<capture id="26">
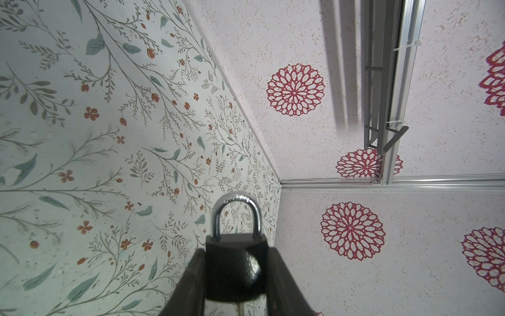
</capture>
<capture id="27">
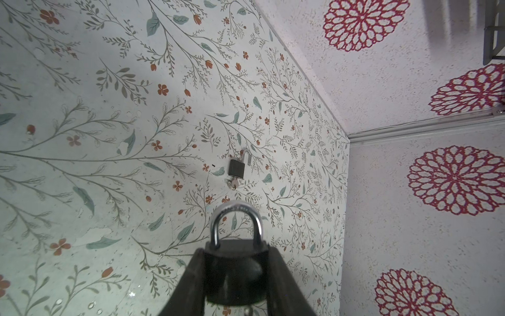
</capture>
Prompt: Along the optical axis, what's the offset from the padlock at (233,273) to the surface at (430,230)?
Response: Behind the padlock at (233,273), at a greater camera distance, sits the surface at (430,230), by 0.448 metres.

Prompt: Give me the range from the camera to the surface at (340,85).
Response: The range from the camera to the surface at (340,85) is 0.610 metres.

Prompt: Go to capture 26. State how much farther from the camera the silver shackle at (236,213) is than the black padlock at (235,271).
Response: Compared with the black padlock at (235,271), the silver shackle at (236,213) is farther from the lens by 0.422 metres.

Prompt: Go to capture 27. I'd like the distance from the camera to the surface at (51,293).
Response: The estimated depth of the surface at (51,293) from the camera is 0.174 metres.

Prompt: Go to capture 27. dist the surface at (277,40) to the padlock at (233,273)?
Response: The distance of the surface at (277,40) from the padlock at (233,273) is about 0.536 metres.

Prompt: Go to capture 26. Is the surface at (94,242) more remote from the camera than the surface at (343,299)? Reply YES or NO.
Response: NO

